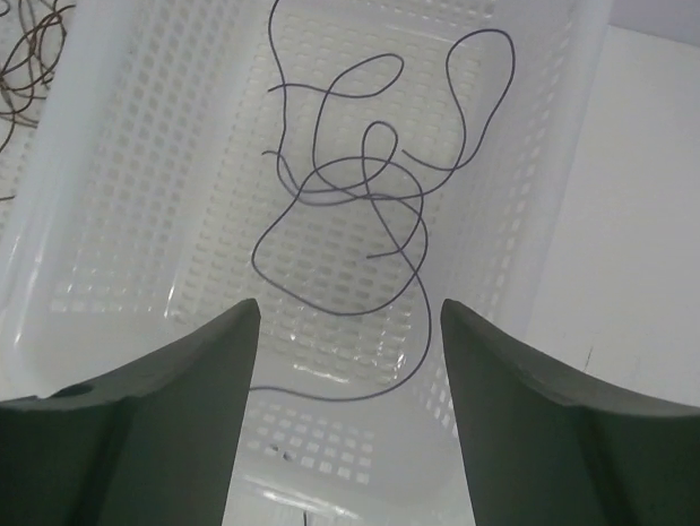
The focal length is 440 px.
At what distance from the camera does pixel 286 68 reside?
34.2 cm

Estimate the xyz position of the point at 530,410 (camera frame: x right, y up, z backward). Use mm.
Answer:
(32, -26, -78)

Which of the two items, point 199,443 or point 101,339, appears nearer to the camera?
point 199,443

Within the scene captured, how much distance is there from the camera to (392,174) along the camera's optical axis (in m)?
0.33

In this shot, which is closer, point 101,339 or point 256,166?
point 101,339

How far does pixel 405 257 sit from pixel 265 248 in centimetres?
10.5

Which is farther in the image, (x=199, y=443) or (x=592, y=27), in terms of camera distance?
(x=592, y=27)

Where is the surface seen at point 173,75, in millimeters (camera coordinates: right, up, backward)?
(-118, 126, -296)

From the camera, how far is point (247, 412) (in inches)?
10.65

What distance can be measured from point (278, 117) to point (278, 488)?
25.6 cm

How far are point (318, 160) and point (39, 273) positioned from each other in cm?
19.4

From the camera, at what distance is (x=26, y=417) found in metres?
0.04

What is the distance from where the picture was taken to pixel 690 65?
331mm

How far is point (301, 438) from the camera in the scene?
256 mm

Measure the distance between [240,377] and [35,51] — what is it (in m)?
0.38

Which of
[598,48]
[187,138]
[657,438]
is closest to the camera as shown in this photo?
[657,438]

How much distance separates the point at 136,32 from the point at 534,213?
25.2 cm

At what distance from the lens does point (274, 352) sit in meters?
0.33

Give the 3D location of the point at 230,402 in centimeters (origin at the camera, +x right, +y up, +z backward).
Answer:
(-3.2, -3.7, -11.7)

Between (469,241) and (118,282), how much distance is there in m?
0.24

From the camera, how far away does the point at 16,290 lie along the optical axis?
0.24 metres

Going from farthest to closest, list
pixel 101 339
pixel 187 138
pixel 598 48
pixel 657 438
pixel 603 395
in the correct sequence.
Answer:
1. pixel 187 138
2. pixel 101 339
3. pixel 598 48
4. pixel 603 395
5. pixel 657 438

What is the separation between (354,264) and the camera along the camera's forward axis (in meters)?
0.33
